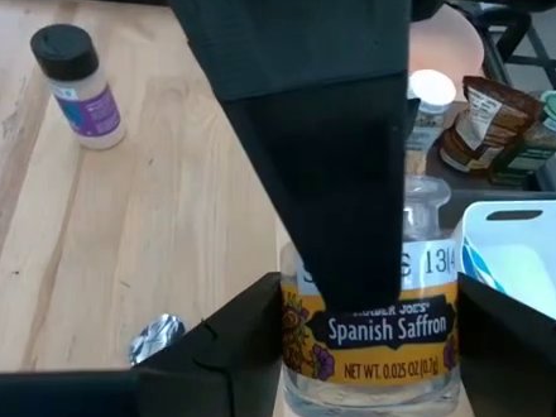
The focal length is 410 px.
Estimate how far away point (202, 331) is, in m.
0.071
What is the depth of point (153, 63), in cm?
48.0
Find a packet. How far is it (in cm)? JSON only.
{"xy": [501, 115], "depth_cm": 38.7}
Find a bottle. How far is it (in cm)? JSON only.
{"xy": [62, 46], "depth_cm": 32.4}
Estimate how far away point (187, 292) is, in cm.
35.6
